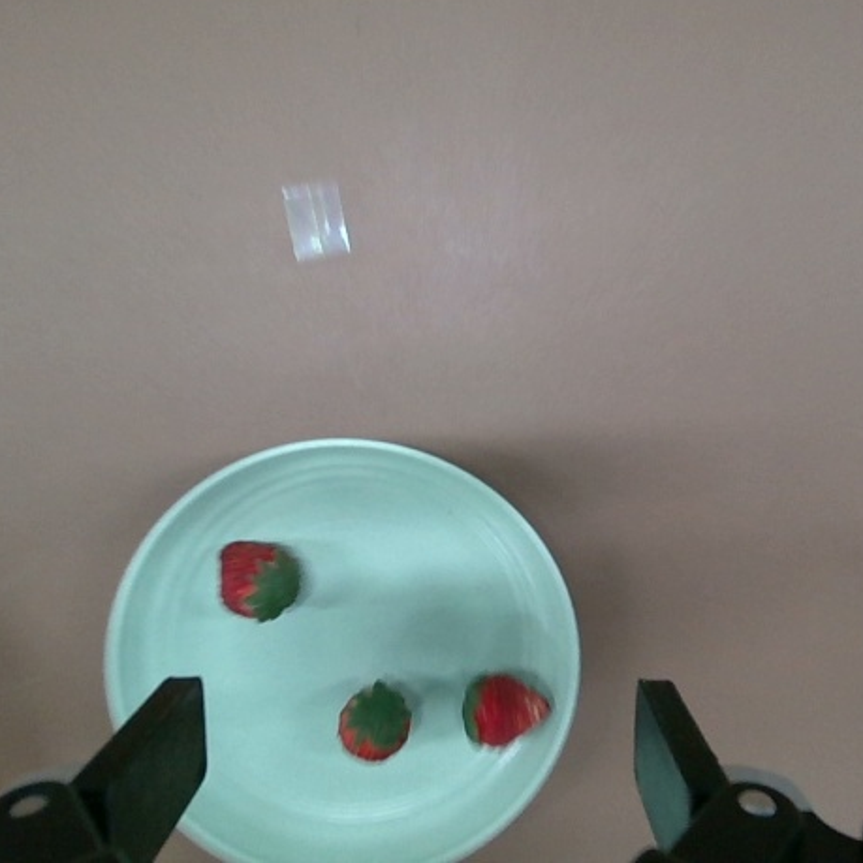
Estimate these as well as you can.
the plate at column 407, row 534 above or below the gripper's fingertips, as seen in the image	above
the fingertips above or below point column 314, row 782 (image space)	above
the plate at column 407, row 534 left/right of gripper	left
